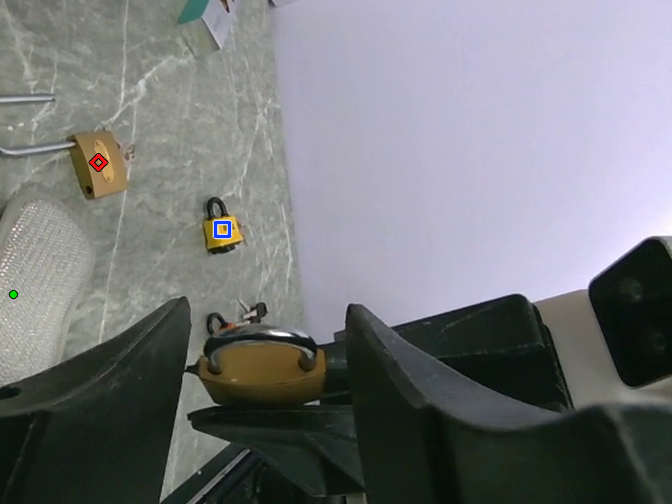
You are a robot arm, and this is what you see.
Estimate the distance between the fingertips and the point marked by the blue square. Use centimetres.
44.0
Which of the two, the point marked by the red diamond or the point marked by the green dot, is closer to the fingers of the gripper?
point marked by the green dot
